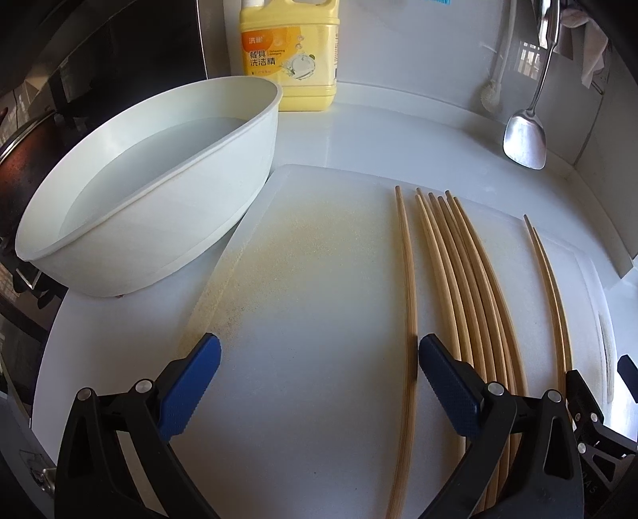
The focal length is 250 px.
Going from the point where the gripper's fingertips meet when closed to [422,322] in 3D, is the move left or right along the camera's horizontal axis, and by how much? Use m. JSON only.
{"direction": "right", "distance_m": 0.057}

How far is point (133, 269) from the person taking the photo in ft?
0.372

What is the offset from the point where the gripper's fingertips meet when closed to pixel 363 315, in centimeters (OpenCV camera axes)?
(2.3, -0.9, -0.4)

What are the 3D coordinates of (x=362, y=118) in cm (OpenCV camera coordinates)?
(6.2, -21.5, 30.5)

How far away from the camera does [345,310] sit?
0.129m

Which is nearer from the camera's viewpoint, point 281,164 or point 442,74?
point 281,164

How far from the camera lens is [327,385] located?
0.106 m

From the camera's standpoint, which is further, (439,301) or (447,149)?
(447,149)

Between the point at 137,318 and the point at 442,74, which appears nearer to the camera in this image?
the point at 137,318

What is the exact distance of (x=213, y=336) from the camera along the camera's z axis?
0.333 feet

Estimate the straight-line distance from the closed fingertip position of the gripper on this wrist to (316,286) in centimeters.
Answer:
2.5

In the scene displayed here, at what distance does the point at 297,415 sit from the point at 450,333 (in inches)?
3.54

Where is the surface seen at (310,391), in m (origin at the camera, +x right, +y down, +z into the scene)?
(-0.004, 0.058, 0.104)

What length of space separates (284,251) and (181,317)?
7.8 cm

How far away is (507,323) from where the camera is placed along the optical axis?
11.5 cm

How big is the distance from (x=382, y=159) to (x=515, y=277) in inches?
6.78

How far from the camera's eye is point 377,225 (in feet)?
0.541

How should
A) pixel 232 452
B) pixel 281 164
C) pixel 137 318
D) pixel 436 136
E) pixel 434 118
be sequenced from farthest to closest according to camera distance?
pixel 434 118 → pixel 436 136 → pixel 281 164 → pixel 137 318 → pixel 232 452

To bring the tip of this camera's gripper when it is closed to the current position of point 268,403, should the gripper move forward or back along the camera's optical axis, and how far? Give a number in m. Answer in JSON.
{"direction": "back", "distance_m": 0.030}

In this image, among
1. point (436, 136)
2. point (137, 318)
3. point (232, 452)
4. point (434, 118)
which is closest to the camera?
point (232, 452)

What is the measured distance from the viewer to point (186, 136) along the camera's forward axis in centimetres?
23.1

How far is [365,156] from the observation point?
0.233 meters

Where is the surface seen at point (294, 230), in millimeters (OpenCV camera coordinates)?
(-16, -24, 160)

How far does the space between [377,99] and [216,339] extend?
41.8 centimetres

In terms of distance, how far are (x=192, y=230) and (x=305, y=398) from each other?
10.9 cm

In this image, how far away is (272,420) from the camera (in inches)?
3.77

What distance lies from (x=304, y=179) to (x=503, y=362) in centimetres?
19.5
